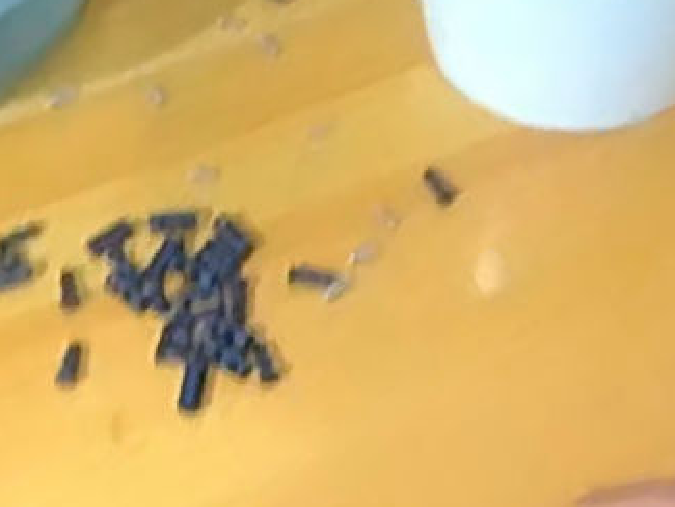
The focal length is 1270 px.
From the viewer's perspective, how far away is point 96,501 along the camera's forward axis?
412 millimetres

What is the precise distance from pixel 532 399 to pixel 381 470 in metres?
0.060

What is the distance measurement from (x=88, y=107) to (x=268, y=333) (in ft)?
0.427

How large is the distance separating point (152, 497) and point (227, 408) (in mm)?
39

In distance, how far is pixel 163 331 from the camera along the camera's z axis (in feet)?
1.458

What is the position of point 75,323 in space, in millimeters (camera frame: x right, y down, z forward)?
(-93, 25, 448)

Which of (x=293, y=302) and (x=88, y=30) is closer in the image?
(x=293, y=302)

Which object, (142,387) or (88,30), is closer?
(142,387)

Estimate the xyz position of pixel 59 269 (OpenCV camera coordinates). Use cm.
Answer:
(-10.1, 0.6, 46.0)

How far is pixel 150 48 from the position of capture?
52.2cm

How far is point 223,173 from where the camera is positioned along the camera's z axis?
48.2cm

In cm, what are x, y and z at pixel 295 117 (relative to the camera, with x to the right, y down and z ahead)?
(-1.6, -5.3, 49.6)

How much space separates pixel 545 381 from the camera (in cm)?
44.3

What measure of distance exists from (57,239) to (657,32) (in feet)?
0.761

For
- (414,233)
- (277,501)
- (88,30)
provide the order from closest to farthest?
(277,501), (414,233), (88,30)

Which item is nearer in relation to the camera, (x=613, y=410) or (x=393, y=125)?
(x=613, y=410)

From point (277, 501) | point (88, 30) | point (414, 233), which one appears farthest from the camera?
point (88, 30)

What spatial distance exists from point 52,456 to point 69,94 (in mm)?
159

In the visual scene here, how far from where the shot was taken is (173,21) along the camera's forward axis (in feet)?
1.739

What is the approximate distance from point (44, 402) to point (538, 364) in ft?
0.564

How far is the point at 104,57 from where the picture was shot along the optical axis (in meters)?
0.520

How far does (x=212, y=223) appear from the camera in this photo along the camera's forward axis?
46.7 cm

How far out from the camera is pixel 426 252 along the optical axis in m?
0.464
